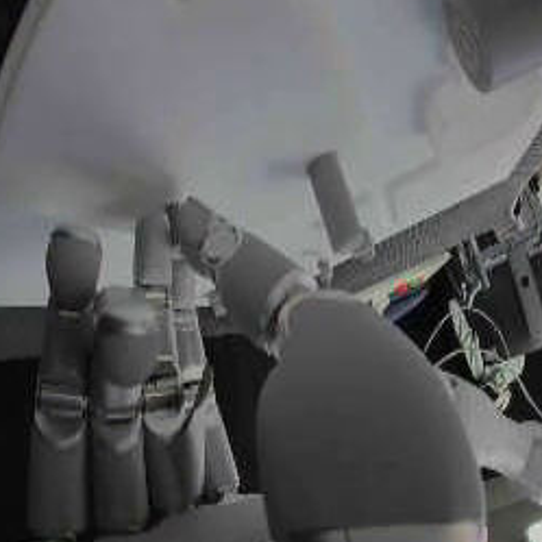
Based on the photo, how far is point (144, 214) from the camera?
0.124 metres

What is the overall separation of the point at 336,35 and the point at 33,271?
16.4 cm

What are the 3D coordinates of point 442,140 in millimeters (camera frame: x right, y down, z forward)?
(119, -76, 181)

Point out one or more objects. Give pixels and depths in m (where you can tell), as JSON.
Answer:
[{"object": "peg", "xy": [334, 203], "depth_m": 0.130}, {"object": "larger cylinder", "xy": [523, 16]}]

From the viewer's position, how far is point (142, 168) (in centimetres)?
10.1

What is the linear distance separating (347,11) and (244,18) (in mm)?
38

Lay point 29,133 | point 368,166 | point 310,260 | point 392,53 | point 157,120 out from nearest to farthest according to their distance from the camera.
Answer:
point 29,133 < point 157,120 < point 392,53 < point 368,166 < point 310,260

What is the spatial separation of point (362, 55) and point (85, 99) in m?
0.097

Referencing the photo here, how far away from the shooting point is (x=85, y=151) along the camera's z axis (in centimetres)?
8.1

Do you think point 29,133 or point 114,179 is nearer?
point 29,133

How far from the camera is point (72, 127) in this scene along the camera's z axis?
72mm

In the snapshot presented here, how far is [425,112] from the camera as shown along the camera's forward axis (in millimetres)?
148

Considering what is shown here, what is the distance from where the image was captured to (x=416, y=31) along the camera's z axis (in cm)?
9.9

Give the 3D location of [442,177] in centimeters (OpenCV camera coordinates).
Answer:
(15.5, -7.1, 23.8)

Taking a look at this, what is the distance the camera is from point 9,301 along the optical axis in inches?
5.32

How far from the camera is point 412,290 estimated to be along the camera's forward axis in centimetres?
165.6

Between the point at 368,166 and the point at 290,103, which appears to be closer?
the point at 290,103

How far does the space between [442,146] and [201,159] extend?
17.3 cm
